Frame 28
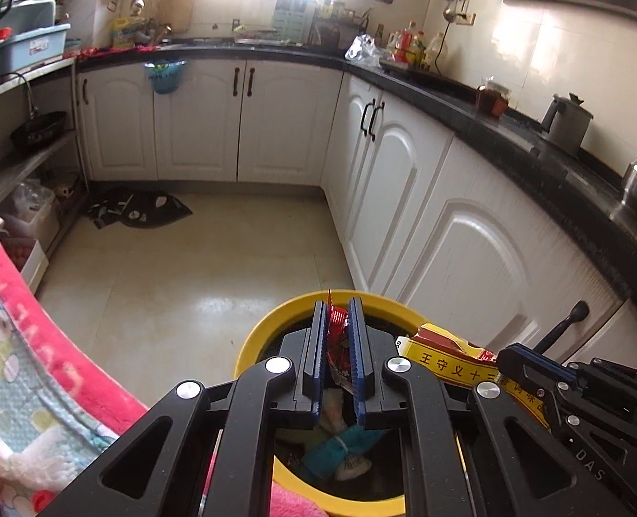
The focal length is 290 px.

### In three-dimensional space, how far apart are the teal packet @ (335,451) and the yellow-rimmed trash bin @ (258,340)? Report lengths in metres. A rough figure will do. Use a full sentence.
The segment joining the teal packet @ (335,451) and the yellow-rimmed trash bin @ (258,340) has a length of 0.22 m.

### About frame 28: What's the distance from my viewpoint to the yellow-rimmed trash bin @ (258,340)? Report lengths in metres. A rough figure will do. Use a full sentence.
The depth of the yellow-rimmed trash bin @ (258,340) is 0.28 m.

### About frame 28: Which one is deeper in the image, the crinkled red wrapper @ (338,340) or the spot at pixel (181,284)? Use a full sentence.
As for the spot at pixel (181,284) and the crinkled red wrapper @ (338,340), the farther away is the spot at pixel (181,284).

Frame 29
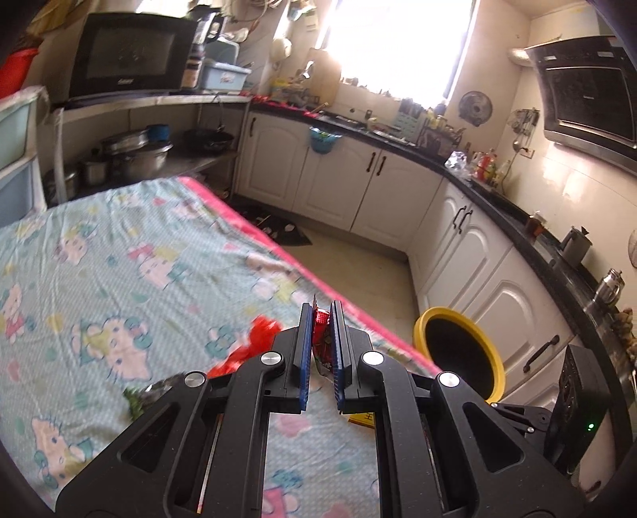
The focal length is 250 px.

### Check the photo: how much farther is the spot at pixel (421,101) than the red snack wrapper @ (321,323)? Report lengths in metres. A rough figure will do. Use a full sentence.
Relative to the red snack wrapper @ (321,323), the spot at pixel (421,101) is further back by 1.44 m.

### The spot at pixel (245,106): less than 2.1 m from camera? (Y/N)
Y

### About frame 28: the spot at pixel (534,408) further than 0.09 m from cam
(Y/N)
Y

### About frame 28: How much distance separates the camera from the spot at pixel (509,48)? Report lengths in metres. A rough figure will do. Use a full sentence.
As far as I can tell, the spot at pixel (509,48) is 0.73 m from the camera.

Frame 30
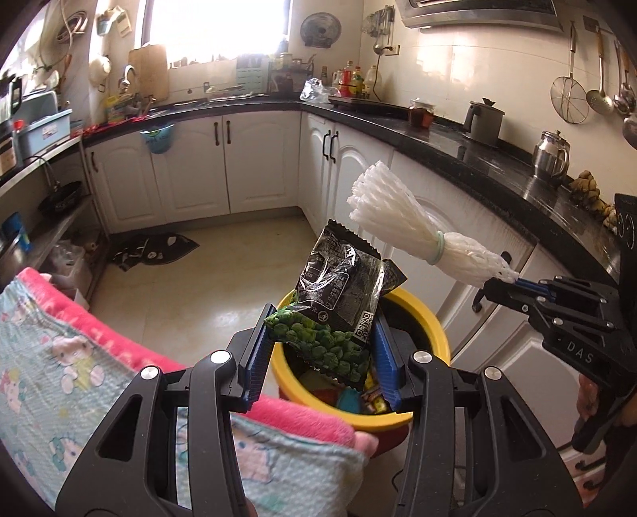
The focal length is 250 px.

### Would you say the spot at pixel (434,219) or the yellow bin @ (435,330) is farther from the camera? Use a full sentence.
Of the spot at pixel (434,219) and the yellow bin @ (435,330), the one with the larger depth is the spot at pixel (434,219).

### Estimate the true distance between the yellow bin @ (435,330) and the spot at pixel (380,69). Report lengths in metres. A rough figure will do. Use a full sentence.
The Euclidean distance from the yellow bin @ (435,330) to the spot at pixel (380,69) measures 1.62 m.

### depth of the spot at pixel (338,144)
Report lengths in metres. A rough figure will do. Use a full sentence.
The distance between the camera and the spot at pixel (338,144) comes out to 0.82 m.

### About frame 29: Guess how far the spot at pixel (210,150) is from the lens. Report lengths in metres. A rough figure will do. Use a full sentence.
The depth at the spot at pixel (210,150) is 1.24 m.

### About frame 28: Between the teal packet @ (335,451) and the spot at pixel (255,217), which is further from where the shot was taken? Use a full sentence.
Out of the spot at pixel (255,217) and the teal packet @ (335,451), the one further from the camera is the spot at pixel (255,217).

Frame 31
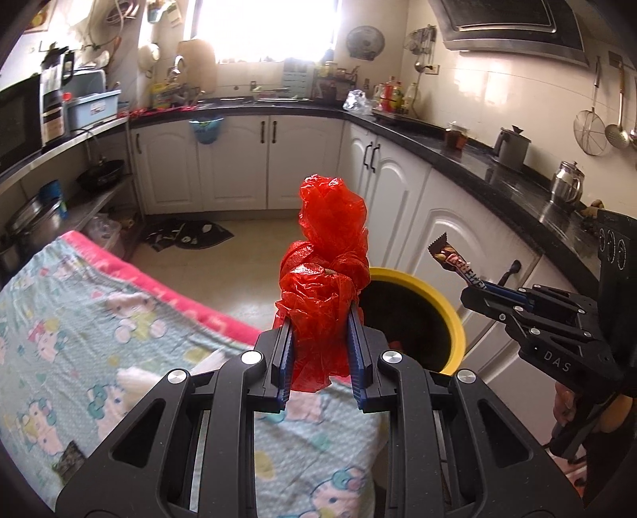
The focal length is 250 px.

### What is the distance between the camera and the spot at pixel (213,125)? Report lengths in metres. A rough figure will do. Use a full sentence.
Seen from the camera, the spot at pixel (213,125) lies at a depth of 1.03 m.

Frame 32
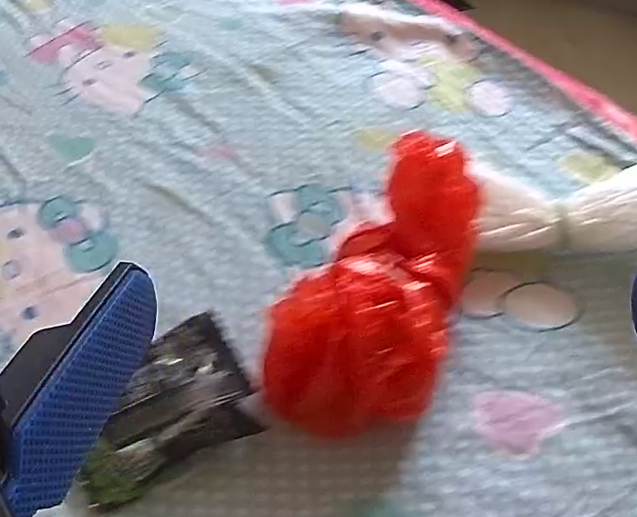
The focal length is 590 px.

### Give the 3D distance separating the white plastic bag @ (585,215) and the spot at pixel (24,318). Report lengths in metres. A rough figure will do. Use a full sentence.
Going straight from the white plastic bag @ (585,215) to the spot at pixel (24,318) covers 0.25 m.

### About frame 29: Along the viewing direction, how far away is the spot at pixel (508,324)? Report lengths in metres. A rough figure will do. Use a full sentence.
The image puts the spot at pixel (508,324) at a depth of 0.52 m.

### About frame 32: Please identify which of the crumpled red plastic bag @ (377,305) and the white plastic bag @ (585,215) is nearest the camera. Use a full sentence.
From the camera's viewpoint, the closer of the crumpled red plastic bag @ (377,305) and the white plastic bag @ (585,215) is the crumpled red plastic bag.

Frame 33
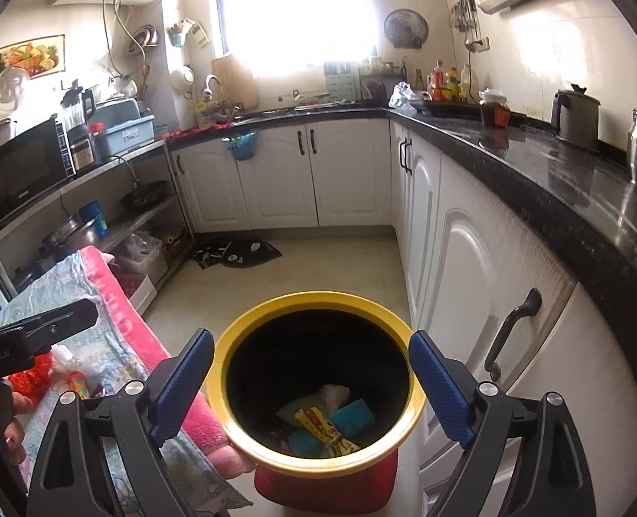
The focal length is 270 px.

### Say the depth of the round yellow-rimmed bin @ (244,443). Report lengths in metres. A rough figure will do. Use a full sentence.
The camera is separated from the round yellow-rimmed bin @ (244,443) by 0.21 m.

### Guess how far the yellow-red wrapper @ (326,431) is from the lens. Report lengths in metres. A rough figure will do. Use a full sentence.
The image puts the yellow-red wrapper @ (326,431) at a depth of 0.35 m.

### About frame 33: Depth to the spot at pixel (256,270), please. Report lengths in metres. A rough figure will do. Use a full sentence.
The spot at pixel (256,270) has a depth from the camera of 1.40 m.

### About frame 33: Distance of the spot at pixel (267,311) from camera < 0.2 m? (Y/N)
N

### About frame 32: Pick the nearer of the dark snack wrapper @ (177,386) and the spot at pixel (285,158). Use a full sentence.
Of the dark snack wrapper @ (177,386) and the spot at pixel (285,158), nearest the camera position is the dark snack wrapper @ (177,386).

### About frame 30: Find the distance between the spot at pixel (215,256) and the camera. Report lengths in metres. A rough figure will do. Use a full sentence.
The camera sees the spot at pixel (215,256) at a depth of 1.23 m.

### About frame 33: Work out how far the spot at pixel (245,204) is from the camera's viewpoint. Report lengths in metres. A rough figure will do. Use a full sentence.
Measured from the camera, the spot at pixel (245,204) is 1.50 m away.

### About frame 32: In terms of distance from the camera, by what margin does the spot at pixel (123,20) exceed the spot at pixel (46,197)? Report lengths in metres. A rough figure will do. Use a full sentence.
The spot at pixel (123,20) is farther from the camera than the spot at pixel (46,197) by 0.09 m.

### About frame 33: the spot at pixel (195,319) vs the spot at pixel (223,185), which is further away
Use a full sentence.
Of the spot at pixel (195,319) and the spot at pixel (223,185), the camera is farther from the spot at pixel (223,185).

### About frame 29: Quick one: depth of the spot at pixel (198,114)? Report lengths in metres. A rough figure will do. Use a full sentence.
From where the picture was taken, the spot at pixel (198,114) is about 1.30 m away.

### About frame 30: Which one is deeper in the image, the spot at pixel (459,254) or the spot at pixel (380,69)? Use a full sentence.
Seen from the camera, of the spot at pixel (380,69) and the spot at pixel (459,254) the further one is the spot at pixel (380,69).

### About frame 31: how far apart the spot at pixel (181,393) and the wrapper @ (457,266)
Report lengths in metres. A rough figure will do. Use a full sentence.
Between the spot at pixel (181,393) and the wrapper @ (457,266), the distance is 0.18 m.

